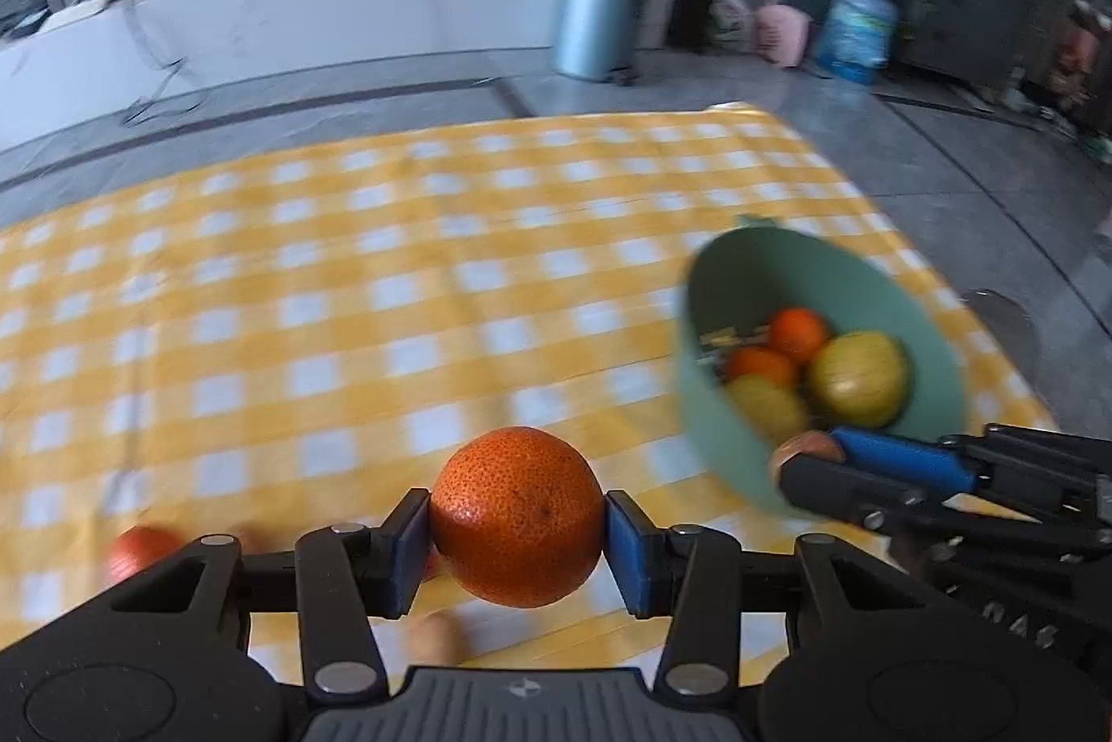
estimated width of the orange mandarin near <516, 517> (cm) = 4.2
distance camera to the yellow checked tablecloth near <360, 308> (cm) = 38.8
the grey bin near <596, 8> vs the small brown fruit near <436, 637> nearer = small brown fruit
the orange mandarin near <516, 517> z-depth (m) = 0.131
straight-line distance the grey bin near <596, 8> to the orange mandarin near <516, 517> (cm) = 160.9
